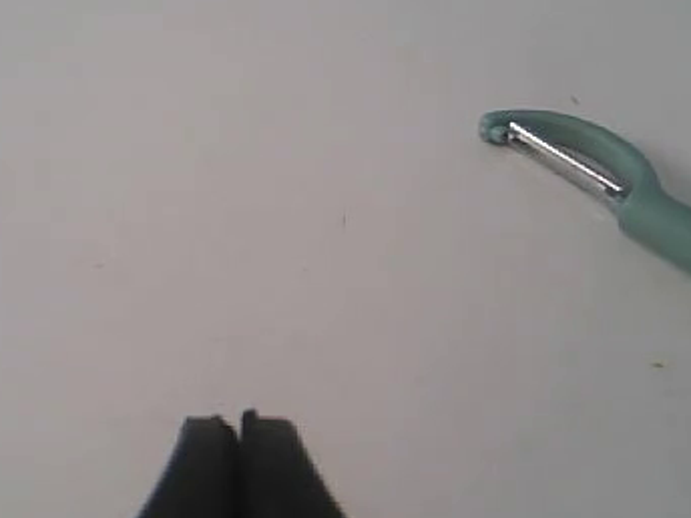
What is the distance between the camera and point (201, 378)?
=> The depth is 0.288 metres.
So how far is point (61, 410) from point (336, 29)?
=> That's roughly 0.232 metres.
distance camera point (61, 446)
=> 0.266 metres from the camera.
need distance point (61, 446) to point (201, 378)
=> Around 0.045 metres, point to point.
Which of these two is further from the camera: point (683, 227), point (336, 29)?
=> Farther: point (336, 29)
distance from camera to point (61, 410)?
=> I'd estimate 0.275 metres.
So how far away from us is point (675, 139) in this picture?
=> The camera is 0.390 metres from point (675, 139).
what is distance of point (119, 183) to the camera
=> The depth is 0.350 metres.
